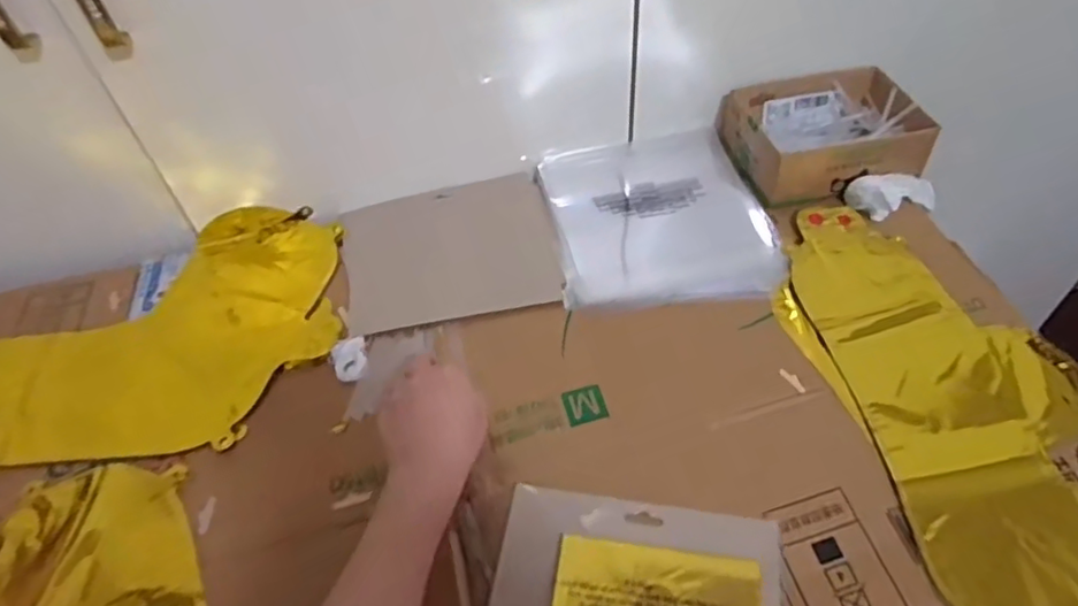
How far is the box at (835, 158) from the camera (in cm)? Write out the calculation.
Opposite edges: (728, 155), (933, 119)
True span ≈ 22.5 cm
Span in pixels = √((933 - 728)² + (155 - 119)²) = 208 px
Focal length ≈ 690 px
Distance = focal length · true span / span in pixels = 690 · 22.5 / 208 = 74.6 cm
